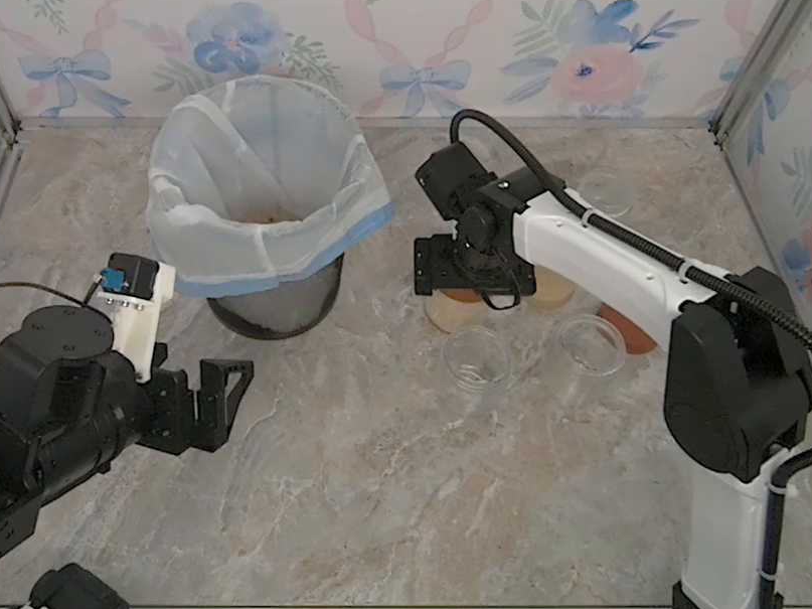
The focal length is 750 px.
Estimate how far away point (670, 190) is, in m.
1.152
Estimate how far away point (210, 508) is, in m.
0.855
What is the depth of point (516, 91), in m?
1.236
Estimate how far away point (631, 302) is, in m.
0.581
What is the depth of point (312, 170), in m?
0.911
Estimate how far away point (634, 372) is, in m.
0.962
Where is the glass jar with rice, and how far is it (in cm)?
(472, 355), 97.0 cm
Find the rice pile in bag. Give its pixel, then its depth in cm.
(270, 212), 105.3 cm
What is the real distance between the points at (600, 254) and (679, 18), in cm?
67.5
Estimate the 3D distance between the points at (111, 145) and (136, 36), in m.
0.184
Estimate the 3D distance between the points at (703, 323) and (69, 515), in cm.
69.3
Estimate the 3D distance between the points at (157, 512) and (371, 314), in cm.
36.3
